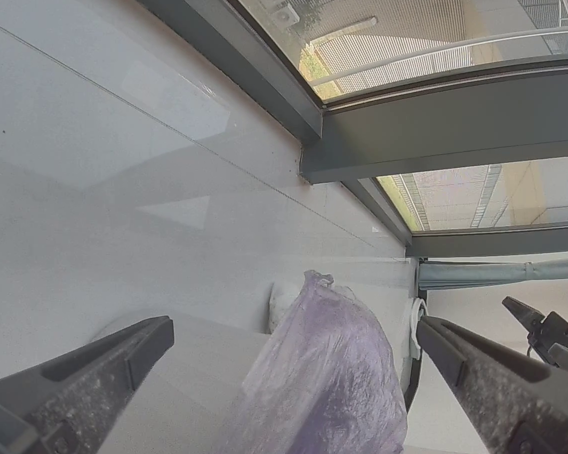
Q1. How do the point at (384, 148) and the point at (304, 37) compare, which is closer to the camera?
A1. point at (304, 37)

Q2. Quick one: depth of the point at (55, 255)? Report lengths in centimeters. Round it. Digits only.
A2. 20

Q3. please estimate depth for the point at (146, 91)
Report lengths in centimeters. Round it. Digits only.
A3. 27

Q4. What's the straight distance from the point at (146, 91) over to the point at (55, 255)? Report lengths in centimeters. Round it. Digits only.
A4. 21

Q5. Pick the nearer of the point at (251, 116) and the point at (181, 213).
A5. point at (181, 213)

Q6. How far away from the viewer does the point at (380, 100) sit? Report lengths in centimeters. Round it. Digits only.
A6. 47

